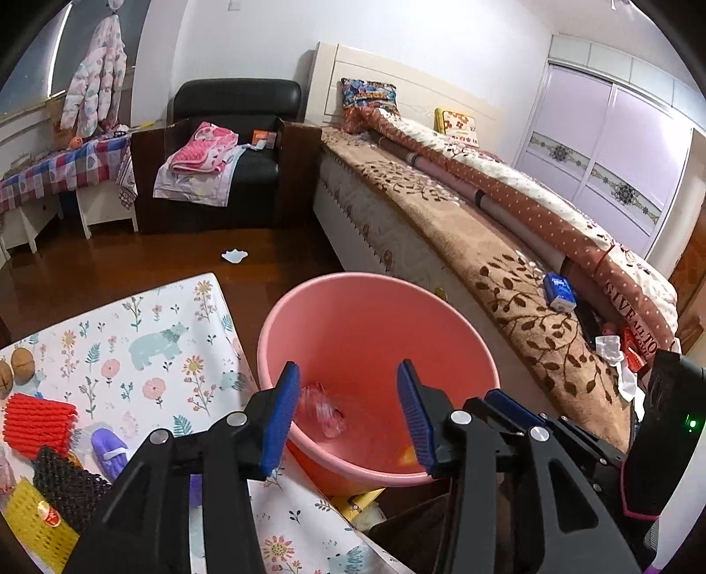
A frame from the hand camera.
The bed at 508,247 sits fifty-three centimetres from the camera.
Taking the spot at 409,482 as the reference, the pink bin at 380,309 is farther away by eighteen centimetres.
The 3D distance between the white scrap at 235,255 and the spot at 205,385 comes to one hundred four centimetres.
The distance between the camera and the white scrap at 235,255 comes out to one hundred thirteen centimetres.
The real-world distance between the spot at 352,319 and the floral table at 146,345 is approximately twenty-four centimetres.
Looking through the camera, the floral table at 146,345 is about twenty-one centimetres away.
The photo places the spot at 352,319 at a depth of thirty-three centimetres.
